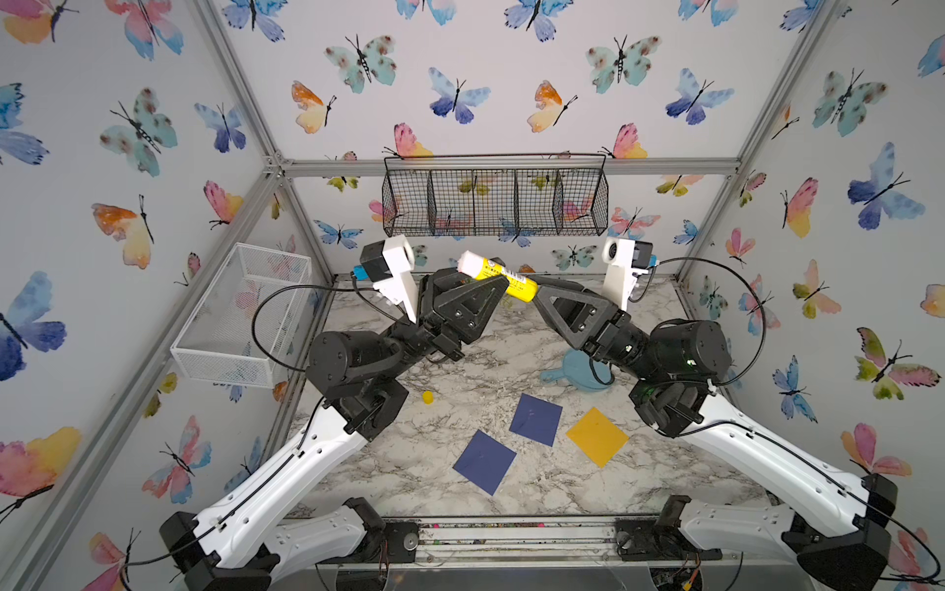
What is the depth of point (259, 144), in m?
0.889
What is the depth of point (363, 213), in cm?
108.4
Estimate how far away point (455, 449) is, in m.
0.880
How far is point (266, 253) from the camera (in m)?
0.771
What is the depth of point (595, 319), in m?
0.408
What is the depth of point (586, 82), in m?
0.832
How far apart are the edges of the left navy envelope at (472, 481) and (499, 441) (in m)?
0.108
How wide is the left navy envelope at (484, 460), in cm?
11.0
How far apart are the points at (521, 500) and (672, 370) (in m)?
0.534
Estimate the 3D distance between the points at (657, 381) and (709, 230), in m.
0.831
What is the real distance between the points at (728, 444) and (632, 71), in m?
0.779
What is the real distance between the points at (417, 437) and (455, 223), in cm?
62.1
